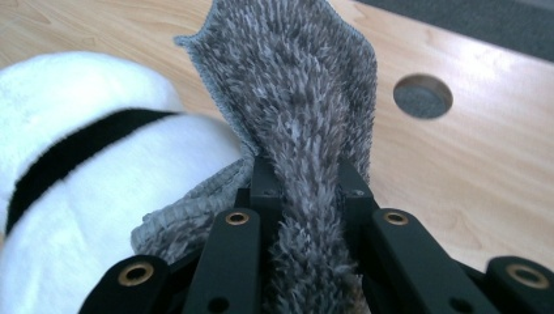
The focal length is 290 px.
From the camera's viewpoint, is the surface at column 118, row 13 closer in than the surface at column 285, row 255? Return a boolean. false
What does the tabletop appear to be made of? Wood or wood-effect laminate
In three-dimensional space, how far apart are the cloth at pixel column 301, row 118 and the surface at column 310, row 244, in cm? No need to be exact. 4 cm
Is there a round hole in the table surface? Yes, there is.
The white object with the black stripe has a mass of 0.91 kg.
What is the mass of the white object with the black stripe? 0.91 kg
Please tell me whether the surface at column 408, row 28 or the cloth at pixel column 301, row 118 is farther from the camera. the surface at column 408, row 28
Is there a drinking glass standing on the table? No, there is not.
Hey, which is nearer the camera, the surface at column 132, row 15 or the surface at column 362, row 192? the surface at column 362, row 192
